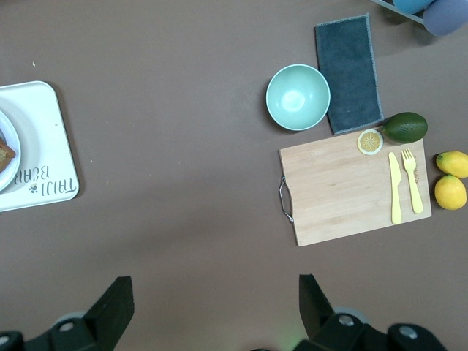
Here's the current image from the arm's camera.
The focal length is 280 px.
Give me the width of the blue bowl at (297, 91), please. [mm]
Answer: About 132 millimetres across.
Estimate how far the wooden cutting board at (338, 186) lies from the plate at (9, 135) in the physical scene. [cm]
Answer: Best guess: 74.2 centimetres.
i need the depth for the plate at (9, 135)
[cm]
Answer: Maybe 61.2 centimetres.
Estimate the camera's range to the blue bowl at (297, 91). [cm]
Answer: Estimated at 61.6 centimetres.
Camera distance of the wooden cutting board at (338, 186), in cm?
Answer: About 65.1 centimetres.
